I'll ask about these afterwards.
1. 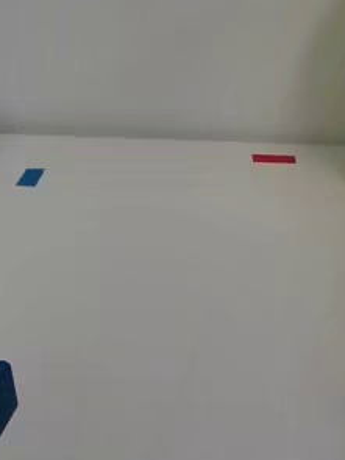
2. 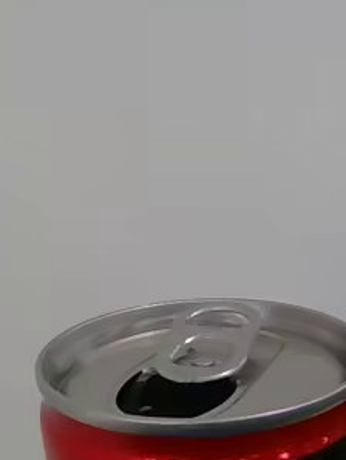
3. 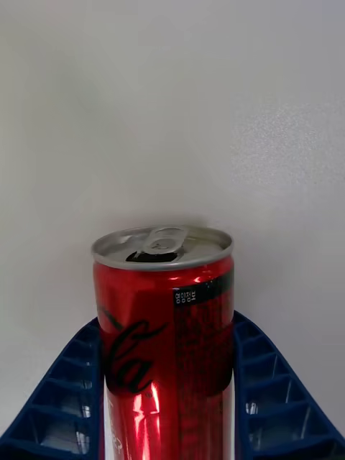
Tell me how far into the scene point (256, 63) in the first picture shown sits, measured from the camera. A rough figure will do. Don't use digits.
sixty-three centimetres
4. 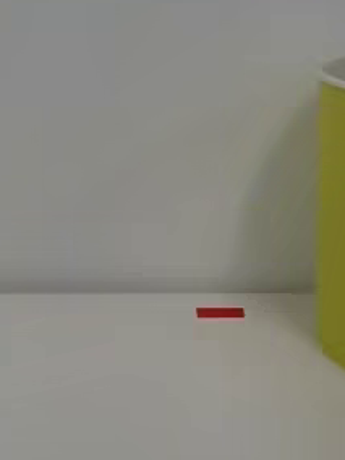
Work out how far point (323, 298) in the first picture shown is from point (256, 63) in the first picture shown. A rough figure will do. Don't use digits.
thirty centimetres
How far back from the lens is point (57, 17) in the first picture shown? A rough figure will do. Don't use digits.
sixty-four centimetres
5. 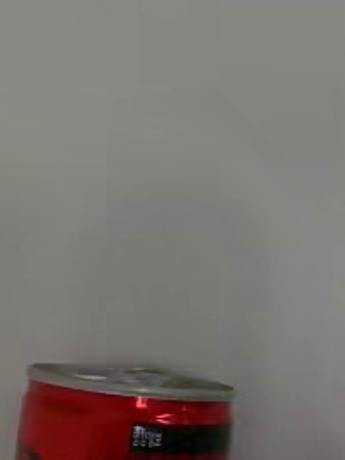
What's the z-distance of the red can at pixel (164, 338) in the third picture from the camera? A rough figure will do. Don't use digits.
ten centimetres
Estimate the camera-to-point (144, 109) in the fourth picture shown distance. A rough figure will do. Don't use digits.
fifty-eight centimetres
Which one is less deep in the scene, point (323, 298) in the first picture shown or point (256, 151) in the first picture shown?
point (323, 298) in the first picture shown
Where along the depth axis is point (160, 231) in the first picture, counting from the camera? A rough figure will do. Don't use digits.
fifty-three centimetres
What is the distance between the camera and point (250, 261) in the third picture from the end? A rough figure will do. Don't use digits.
thirteen centimetres
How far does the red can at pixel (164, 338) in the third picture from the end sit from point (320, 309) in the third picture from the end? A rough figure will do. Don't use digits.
eight centimetres
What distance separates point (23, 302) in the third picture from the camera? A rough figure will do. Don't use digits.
fourteen centimetres
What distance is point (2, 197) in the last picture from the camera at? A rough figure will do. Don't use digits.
twenty-one centimetres
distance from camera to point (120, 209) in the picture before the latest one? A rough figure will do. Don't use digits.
sixty-two centimetres
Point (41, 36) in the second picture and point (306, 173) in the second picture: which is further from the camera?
point (306, 173) in the second picture
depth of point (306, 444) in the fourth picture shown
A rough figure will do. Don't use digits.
forty-four centimetres
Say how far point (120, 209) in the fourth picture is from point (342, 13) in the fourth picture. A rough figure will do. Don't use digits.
twenty-six centimetres
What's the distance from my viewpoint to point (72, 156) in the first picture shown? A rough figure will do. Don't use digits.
sixty-six centimetres
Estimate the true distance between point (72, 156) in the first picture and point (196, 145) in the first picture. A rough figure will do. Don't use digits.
thirteen centimetres
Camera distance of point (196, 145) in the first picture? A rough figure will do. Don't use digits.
sixty-seven centimetres
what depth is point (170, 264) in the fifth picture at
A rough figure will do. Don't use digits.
twenty centimetres
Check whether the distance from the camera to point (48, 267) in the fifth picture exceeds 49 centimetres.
no
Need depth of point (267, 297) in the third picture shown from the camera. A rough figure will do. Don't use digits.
thirteen centimetres
